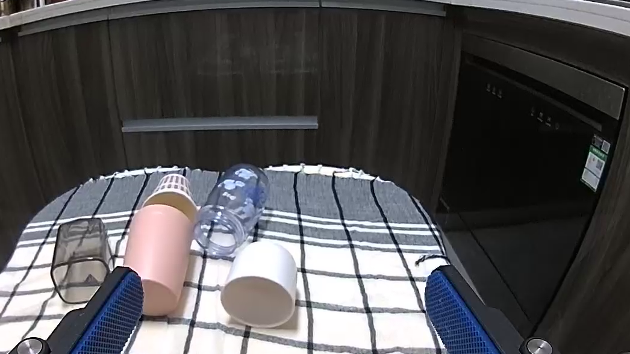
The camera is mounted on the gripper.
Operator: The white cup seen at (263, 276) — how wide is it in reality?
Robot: Roughly 2.4 inches.
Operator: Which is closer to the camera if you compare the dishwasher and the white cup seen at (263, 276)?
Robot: The white cup.
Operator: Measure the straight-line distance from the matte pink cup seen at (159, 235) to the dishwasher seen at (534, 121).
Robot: Roughly 27.7 inches.
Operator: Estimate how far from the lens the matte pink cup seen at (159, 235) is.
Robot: Roughly 14.2 inches.
